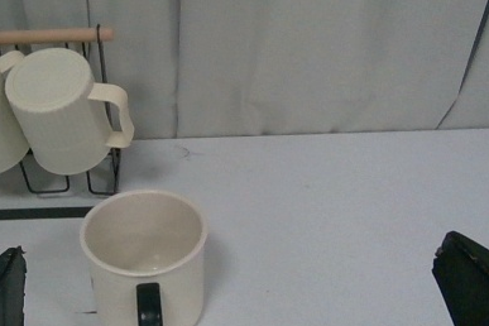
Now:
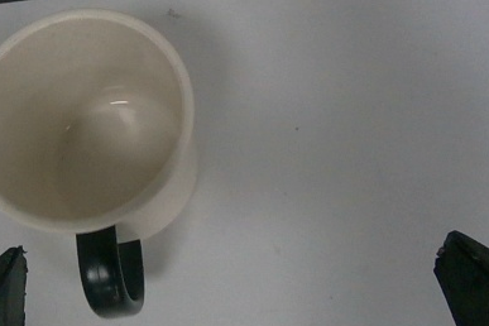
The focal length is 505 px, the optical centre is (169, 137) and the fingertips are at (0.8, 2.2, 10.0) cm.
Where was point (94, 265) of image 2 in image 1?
[144, 309]
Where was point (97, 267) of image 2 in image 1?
[146, 311]
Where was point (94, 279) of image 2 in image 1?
[144, 319]
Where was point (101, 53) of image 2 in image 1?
[152, 222]
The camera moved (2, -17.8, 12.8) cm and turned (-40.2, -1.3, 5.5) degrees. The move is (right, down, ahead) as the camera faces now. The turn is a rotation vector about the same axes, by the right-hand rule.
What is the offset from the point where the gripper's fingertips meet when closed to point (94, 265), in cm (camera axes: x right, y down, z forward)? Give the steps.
Same point in image 1: (144, 309)
Lens distortion: small
Corrected for the turn = (144, 309) rotated by (40.2, 1.3, -5.5) degrees = (155, -59)
Shift in y = -59 - 265 = -324 px
Pixels from centre = -59 - 137 = -196 px
Depth = (focal length × move down - pixels from centre × move ahead) / shift = (505 × (-17.8) - (-196) × 12.8) / (-324) = (-8989 - (-2508.8)) / (-324) = -6480.2 / (-324) = 20.0 cm
Right of the camera = (x - centre x) × depth / focal length = (94 - 169) × 20.0 / 505 = -3.0 cm
Down from the camera = (y - centre y) × depth / focal length = (265 - 137) × 20.0 / 505 = 5.1 cm
Offset = (right, down, depth) - fingertips = (-3.0, 5.1, 20.0) - (0.8, 2.2, 10.0) = (-3.8, 2.9, 10.0) cm
Between the fingers? no
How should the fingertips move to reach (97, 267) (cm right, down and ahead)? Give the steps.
Same point in image 1: (146, 311)
Lens distortion: small
Corrected for the turn = (146, 311) rotated by (40.2, 1.3, -5.5) degrees = (157, -57)
Shift in y = -57 - 267 = -324 px
Pixels from centre = -57 - 137 = -194 px
Depth = (focal length × move down - pixels from centre × move ahead) / shift = (505 × (-17.8) - (-194) × 12.8) / (-324) = (-8989 - (-2483.2)) / (-324) = -6505.8 / (-324) = 20.1 cm
Right of the camera = (x - centre x) × depth / focal length = (97 - 169) × 20.1 / 505 = -2.9 cm
Down from the camera = (y - centre y) × depth / focal length = (267 - 137) × 20.1 / 505 = 5.2 cm
Offset = (right, down, depth) - fingertips = (-2.9, 5.2, 20.1) - (0.8, 2.2, 10.0) = (-3.7, 3.0, 10.1) cm
Between the fingers? no
